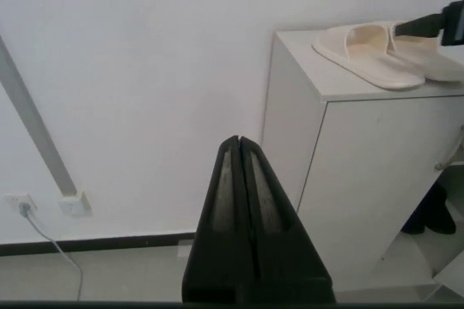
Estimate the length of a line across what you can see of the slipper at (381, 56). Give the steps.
Physical span: about 14.0 cm
Endpoints: (331, 28), (423, 80)
Span in pixels = sqrt((423 - 331)^2 + (80 - 28)^2) = 106 px
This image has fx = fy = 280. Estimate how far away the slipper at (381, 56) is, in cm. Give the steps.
Depth = focal length * physical span / span in pixels = 280 * 14.0 / 106 = 37.0 cm
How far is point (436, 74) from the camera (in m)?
0.33
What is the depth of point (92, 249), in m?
0.87
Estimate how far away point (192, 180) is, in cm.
72.5
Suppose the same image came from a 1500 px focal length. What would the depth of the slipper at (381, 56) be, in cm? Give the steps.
Depth = focal length * physical span / span in pixels = 1500 * 14.0 / 106 = 198.1 cm
